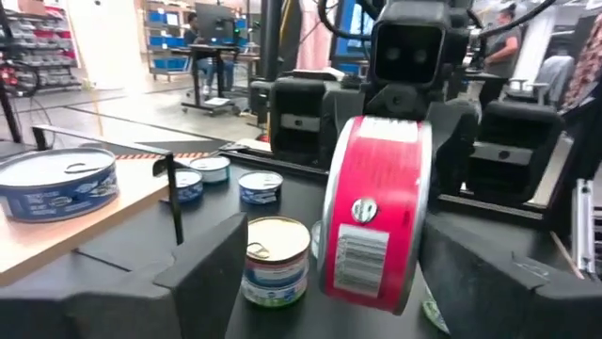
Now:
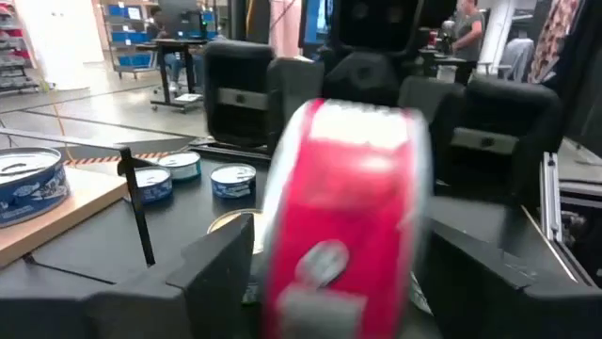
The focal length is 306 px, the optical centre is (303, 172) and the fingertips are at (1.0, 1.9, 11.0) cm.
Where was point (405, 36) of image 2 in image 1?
[431, 71]
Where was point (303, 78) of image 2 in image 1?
[348, 105]
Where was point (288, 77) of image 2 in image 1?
[336, 104]
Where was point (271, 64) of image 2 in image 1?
[324, 96]
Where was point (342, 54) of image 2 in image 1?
[379, 86]
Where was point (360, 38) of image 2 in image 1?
[394, 73]
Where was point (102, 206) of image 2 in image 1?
[145, 205]
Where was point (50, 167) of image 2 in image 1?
[107, 167]
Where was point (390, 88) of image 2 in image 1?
[419, 110]
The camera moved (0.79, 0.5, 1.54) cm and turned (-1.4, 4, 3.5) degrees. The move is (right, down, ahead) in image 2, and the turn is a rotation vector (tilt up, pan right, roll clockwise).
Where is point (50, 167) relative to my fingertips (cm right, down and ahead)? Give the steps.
Match in image 1: (107, 167)
Lens distortion: small
Corrected for the turn = (107, 167) rotated by (1.4, -4, -3.5) degrees = (75, 172)
Disparity in x = 75 - 50 = 25 px
Pixels from centre = 75 - 303 = -228 px
Depth = (focal length · move right - pixels from centre · move ahead) / disparity = (306 · 0.79 - (-228) · 1.54) / 25 = (241.74 - (-351.12)) / 25 = 592.86 / 25 = 23.7 cm
Right of the camera ≈ -19.9 cm
Down from the camera ≈ -0.4 cm
From the fingertips = (right, down, depth) - fingertips = (-19.9, -0.4, 23.7) - (1.0, 1.9, 11.0) = (-20.9, -2.3, 12.7) cm
Would the fingertips close on that exact spot? no
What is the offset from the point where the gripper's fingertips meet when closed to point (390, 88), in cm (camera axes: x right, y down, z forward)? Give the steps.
Match in image 1: (419, 110)
Lens distortion: small, but the point shifts too little to triangulate reliably
Depth ≈ 16.9 cm
Right of the camera = (x - centre x) · depth / focal length = (390 - 303) · 16.9 / 306 = 4.8 cm
Down from the camera = (y - centre y) · depth / focal length = (88 - 172) · 16.9 / 306 = -4.6 cm
From the fingertips = (right, down, depth) - fingertips = (4.8, -4.6, 16.9) - (1.0, 1.9, 11.0) = (3.8, -6.5, 5.9) cm
Would the fingertips close on that exact spot? no
